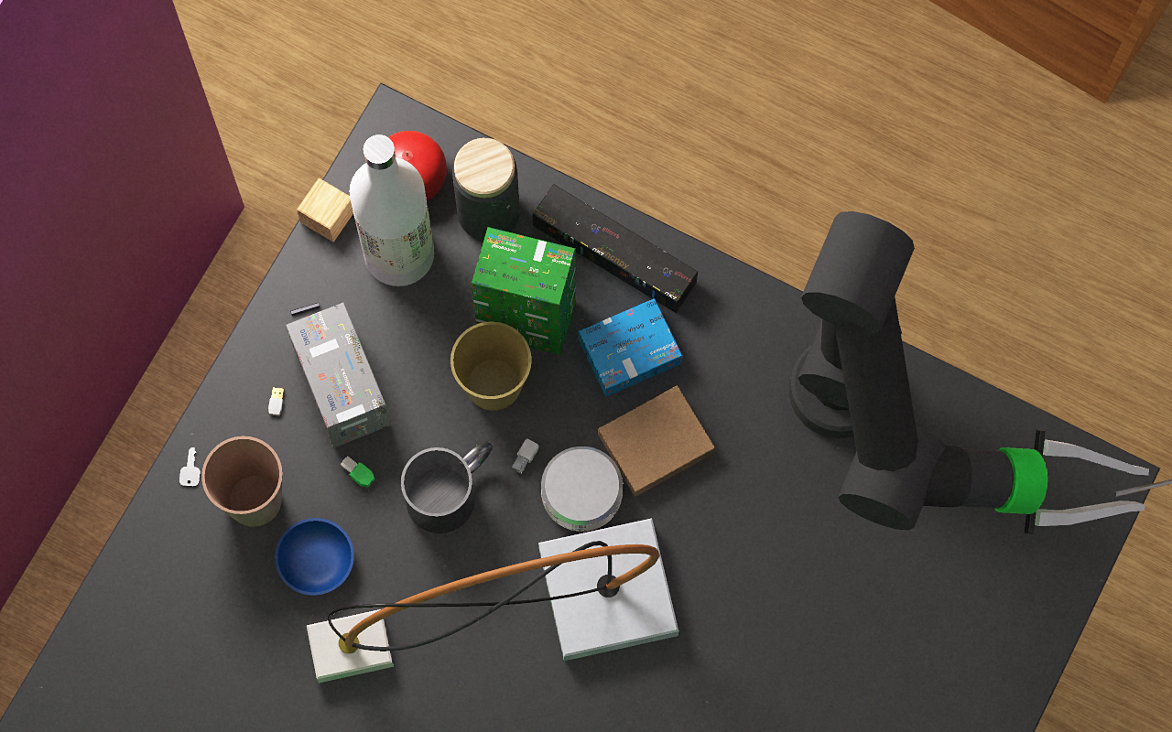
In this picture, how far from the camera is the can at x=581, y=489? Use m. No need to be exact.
The estimated depth of the can at x=581, y=489 from the camera is 2.7 m.
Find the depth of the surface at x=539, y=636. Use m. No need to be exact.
The surface at x=539, y=636 appears at a camera distance of 2.7 m.
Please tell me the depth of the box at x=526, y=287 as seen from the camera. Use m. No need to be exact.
In camera coordinates, the box at x=526, y=287 has a depth of 2.6 m.
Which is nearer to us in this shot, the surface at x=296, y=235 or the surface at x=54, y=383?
Of the two, the surface at x=296, y=235 and the surface at x=54, y=383, the one nearest the camera is the surface at x=296, y=235.
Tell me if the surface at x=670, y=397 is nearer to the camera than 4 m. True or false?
True
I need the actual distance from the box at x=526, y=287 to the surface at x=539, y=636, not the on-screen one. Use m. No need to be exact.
The distance separating the box at x=526, y=287 and the surface at x=539, y=636 is roughly 0.4 m.
